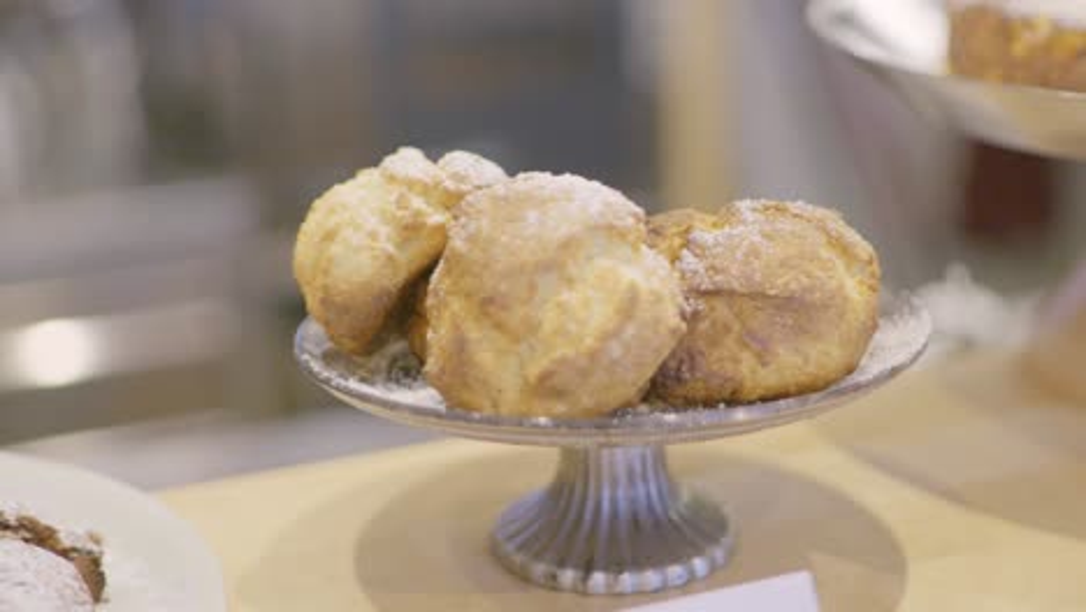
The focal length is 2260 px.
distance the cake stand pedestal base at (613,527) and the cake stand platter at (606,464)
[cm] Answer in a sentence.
The Euclidean distance from the cake stand pedestal base at (613,527) to the cake stand platter at (606,464) measures 2.4 centimeters.
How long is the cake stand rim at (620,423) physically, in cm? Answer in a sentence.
Physically, the cake stand rim at (620,423) is about 20.7 centimeters in length.
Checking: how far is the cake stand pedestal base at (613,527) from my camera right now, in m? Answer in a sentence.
In this image, the depth of the cake stand pedestal base at (613,527) is roughly 0.852 meters.
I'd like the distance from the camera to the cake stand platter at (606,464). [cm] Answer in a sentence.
Along the camera's viewing axis, the cake stand platter at (606,464) is 85.2 centimeters out.
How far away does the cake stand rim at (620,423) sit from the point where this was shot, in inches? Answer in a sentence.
Along the camera's viewing axis, the cake stand rim at (620,423) is 30.0 inches out.
